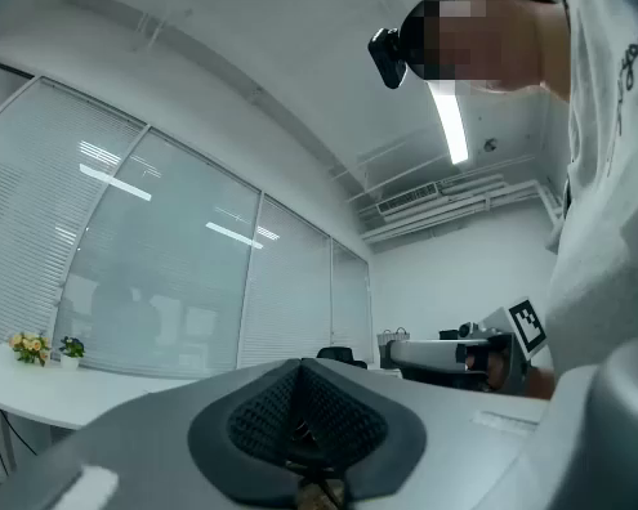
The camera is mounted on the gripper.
What's the length of the vector from the surface at (166, 359) to the surface at (235, 184)?
a) 5.12 m
b) 1.36 m
c) 2.64 m
-> b
Say the depth of the surface at (197, 343).
a) 0.47 m
b) 0.98 m
c) 0.22 m
-> b
depth from camera for the surface at (337, 165)
a) 4.12 m
b) 2.74 m
c) 1.82 m
-> b
What's the 3D distance the surface at (197, 343) to the surface at (231, 98)?
a) 2.31 m
b) 1.07 m
-> a
Compute the depth of the surface at (231, 98) in camera coordinates.
a) 0.42 m
b) 0.82 m
c) 1.63 m
d) 3.23 m
-> c
Range to the surface at (166, 359)?
a) 0.09 m
b) 0.18 m
c) 0.39 m
d) 0.81 m
-> d
Distance of the surface at (451, 264) from camera < 4 m?
a) Yes
b) No
-> a
In this image, which is closer: the surface at (235, 184) or the surface at (441, 303)?
a) the surface at (235, 184)
b) the surface at (441, 303)
-> a
